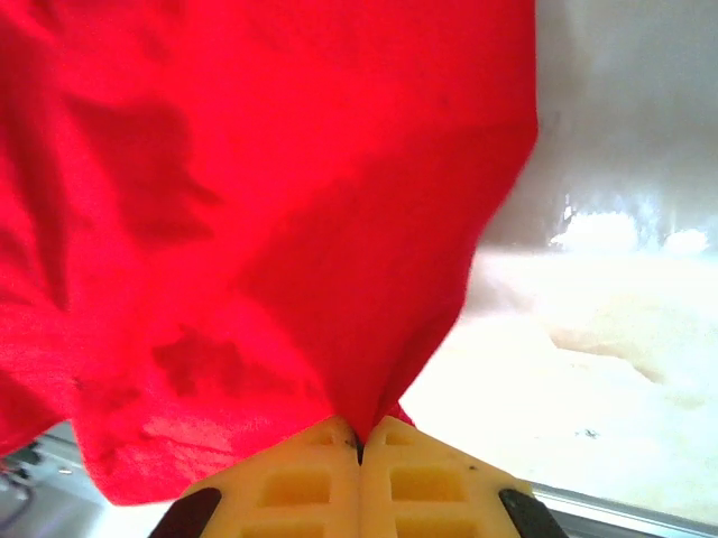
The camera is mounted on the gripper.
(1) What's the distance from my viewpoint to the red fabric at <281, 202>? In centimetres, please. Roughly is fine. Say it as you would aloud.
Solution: Twelve centimetres
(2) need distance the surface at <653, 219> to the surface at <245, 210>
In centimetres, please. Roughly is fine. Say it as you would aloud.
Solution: Ten centimetres
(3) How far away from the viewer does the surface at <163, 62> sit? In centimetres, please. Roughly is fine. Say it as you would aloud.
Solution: Twelve centimetres
